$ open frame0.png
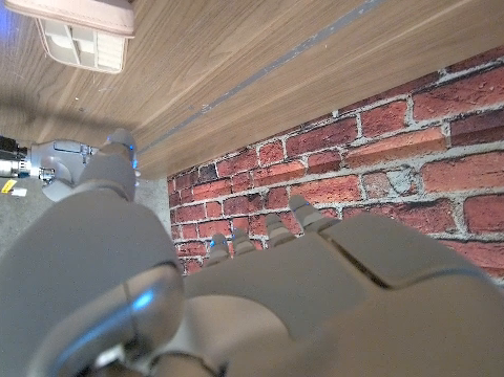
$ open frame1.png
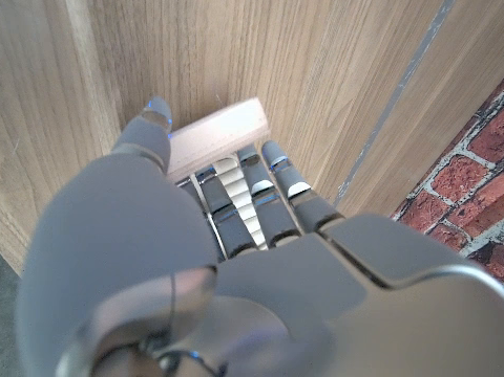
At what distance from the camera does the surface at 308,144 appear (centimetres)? 31 cm
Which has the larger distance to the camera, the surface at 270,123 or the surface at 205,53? The surface at 270,123
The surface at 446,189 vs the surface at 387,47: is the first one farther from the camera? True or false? True
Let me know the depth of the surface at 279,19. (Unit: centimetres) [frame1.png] 19 cm
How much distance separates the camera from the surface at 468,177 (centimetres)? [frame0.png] 48 cm
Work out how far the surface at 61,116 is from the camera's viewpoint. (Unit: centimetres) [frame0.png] 47 cm
